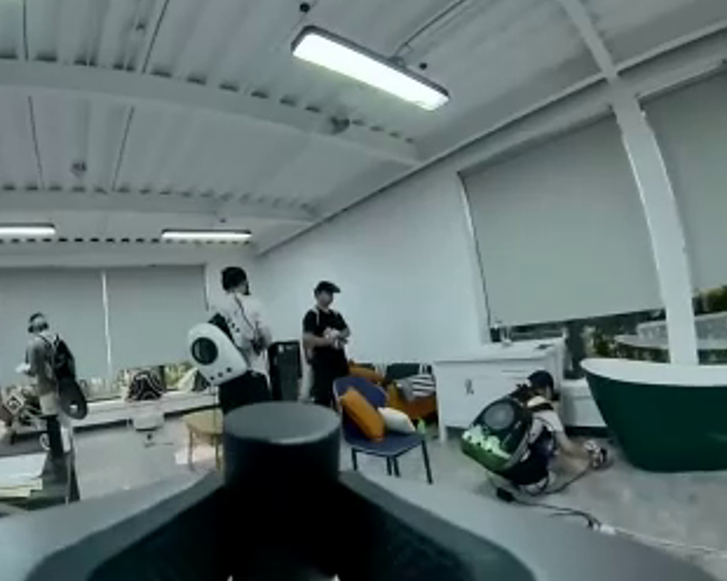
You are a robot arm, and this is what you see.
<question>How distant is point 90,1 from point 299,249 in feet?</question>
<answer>About 14.3 ft</answer>
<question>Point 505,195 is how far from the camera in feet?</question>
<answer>About 10.8 ft</answer>
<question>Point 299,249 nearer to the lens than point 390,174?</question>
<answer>Nope</answer>
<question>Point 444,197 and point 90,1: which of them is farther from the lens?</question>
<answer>Point 444,197</answer>
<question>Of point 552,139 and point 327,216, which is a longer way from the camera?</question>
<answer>Point 327,216</answer>
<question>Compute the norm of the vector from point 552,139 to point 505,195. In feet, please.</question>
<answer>About 2.2 ft</answer>
